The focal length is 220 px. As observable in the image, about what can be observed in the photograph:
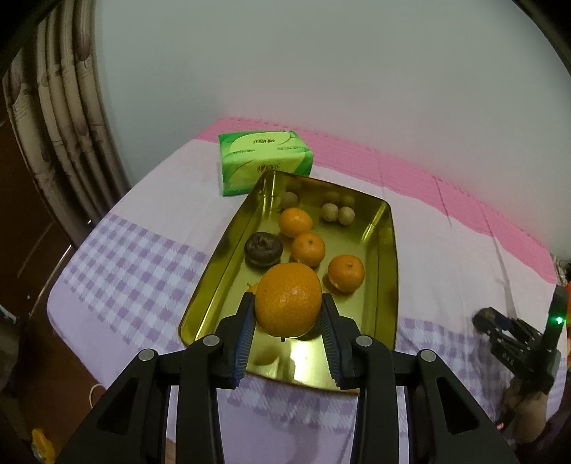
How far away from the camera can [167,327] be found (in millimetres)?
191

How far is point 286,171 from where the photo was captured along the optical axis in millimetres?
311

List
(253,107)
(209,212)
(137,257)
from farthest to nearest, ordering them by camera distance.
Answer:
(253,107), (209,212), (137,257)

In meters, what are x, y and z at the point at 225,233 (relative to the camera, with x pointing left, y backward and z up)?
(0.060, -0.209, 0.008)

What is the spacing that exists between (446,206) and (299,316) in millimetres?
453

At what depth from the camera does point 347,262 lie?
22.4 cm

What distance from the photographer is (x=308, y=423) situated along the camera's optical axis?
0.491 feet

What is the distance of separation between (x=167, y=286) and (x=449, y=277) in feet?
1.259

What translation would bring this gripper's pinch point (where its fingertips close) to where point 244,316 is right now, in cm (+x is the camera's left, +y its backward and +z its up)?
(1.8, 4.0, 0.2)

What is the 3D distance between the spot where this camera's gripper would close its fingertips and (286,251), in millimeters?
135

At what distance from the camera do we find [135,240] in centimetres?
24.9

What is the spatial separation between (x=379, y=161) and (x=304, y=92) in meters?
0.233

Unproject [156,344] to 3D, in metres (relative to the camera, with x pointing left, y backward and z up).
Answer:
(0.132, -0.177, -0.104)

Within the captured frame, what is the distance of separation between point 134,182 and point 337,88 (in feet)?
3.337

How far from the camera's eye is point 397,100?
0.357 metres

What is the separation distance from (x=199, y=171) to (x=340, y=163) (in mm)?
269

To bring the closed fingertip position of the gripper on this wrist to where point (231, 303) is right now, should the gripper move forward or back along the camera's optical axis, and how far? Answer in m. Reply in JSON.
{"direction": "forward", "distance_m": 0.086}

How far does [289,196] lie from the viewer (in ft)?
0.970

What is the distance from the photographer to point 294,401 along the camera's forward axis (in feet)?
0.535

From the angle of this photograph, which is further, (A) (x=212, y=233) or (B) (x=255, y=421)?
(A) (x=212, y=233)

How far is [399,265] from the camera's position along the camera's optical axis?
267mm

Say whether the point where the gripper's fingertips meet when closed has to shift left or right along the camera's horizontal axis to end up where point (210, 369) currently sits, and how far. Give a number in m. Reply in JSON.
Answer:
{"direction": "left", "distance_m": 0.025}

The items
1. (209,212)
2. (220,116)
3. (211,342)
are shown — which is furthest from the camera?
(220,116)

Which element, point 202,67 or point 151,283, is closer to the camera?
point 151,283

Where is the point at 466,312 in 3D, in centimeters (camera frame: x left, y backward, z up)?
(-26.4, -22.8, -10.3)

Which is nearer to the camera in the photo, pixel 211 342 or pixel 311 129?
pixel 211 342

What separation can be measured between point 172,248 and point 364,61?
0.493 m
